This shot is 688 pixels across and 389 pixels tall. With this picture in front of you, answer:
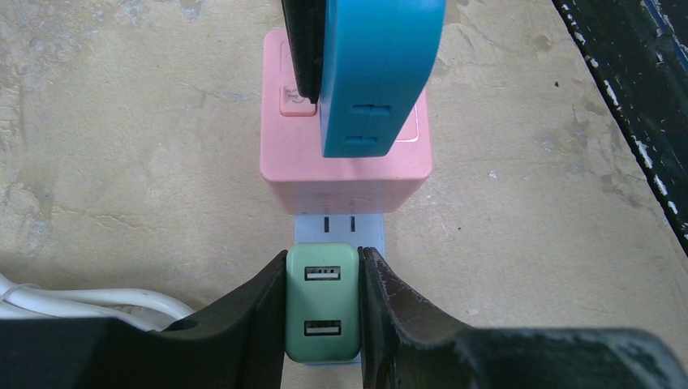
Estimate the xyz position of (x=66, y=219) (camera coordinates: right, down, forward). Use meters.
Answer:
(-0.155, 0.012, 0.189)

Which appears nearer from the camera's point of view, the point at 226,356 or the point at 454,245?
the point at 226,356

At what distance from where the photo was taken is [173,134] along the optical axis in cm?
20.5

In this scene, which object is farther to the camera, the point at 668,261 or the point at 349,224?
the point at 668,261

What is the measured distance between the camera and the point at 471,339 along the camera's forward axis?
0.036m

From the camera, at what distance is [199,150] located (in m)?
0.204

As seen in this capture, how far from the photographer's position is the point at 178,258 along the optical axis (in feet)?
0.615

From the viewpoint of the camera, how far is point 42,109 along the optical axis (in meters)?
0.204

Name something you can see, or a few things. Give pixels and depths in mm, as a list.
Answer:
- pink block (344, 166): 117 mm
- green USB charger (322, 311): 117 mm
- pale power strip (368, 229): 169 mm

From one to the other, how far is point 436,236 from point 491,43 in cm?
14.1

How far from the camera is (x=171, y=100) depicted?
211 mm

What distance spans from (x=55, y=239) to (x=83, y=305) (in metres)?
0.067

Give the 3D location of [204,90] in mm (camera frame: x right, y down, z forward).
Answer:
(-89, -66, 214)

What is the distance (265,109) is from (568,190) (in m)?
0.190

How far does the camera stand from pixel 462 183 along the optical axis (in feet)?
0.688

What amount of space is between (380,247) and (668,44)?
25.5 cm

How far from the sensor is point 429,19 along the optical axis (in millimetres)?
52

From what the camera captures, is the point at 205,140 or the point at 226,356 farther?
the point at 205,140
